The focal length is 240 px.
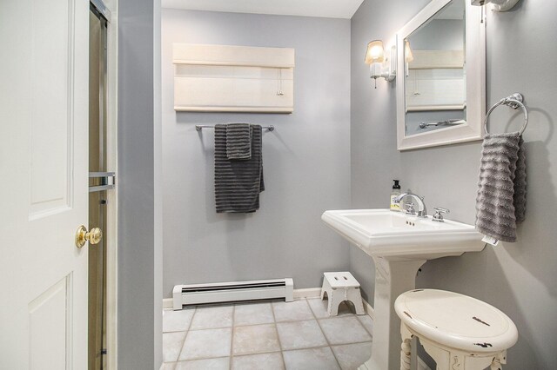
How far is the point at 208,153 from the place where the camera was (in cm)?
215

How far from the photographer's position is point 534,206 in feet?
2.77

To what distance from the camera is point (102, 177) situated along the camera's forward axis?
1.06 meters

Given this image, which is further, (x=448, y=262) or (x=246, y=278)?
(x=246, y=278)

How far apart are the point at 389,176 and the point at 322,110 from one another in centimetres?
91

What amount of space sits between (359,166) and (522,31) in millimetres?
1328

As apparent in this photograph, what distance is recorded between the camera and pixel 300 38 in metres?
2.21

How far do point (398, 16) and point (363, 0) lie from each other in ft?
1.97

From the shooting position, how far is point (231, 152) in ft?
6.63

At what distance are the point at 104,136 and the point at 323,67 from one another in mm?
1872

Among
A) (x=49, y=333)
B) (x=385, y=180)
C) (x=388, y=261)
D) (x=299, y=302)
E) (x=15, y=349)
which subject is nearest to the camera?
(x=15, y=349)

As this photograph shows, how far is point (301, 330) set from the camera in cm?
176

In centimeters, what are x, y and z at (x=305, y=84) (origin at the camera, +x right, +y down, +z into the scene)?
(25, -92, 223)

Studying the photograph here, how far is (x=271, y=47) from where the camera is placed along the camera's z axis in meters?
2.18

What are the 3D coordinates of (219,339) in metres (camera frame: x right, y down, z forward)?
(-0.40, 1.06, 1.67)

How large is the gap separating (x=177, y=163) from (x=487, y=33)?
2112 mm

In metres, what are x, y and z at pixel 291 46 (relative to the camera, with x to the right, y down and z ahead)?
(0.11, -1.26, 2.21)

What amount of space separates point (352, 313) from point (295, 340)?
1.91ft

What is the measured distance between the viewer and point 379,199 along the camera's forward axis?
184 centimetres

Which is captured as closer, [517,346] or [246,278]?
[517,346]

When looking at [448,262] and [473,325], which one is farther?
[448,262]

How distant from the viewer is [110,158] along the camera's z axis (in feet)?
3.67

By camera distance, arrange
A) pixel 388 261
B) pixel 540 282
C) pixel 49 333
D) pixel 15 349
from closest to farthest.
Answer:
pixel 15 349 < pixel 49 333 < pixel 540 282 < pixel 388 261
